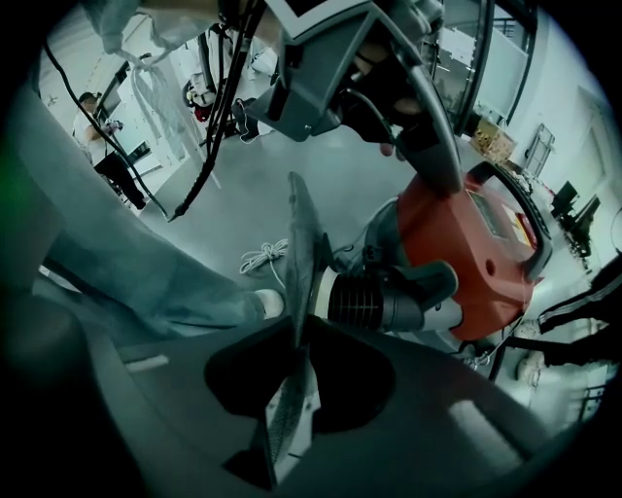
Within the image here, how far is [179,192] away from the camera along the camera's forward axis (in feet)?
3.44

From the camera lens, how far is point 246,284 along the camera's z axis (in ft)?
1.88

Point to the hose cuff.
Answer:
(374, 301)

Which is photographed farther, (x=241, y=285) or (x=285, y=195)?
(x=285, y=195)

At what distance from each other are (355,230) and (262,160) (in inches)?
36.67

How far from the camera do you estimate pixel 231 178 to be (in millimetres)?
982

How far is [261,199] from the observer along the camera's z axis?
812 millimetres

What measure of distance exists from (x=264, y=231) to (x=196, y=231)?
47.3 centimetres

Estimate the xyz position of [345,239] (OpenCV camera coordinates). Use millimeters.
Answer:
(154, -16, 627)

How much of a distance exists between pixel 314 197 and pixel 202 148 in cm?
197.4

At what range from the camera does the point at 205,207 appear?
2.807ft

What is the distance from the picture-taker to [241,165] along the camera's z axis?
1064mm

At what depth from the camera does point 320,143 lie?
1118mm

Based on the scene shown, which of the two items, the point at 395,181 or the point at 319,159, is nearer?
the point at 395,181

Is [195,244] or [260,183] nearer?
[195,244]

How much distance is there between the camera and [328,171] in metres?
0.88

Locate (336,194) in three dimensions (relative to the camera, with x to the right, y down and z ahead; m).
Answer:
(0.146, -0.271, 0.774)

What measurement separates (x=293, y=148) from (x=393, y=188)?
34.18 inches
